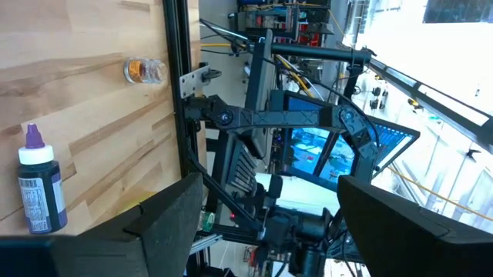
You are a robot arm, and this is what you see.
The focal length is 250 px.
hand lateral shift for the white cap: Left by 23 centimetres.
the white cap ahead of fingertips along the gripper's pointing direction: 14 centimetres.
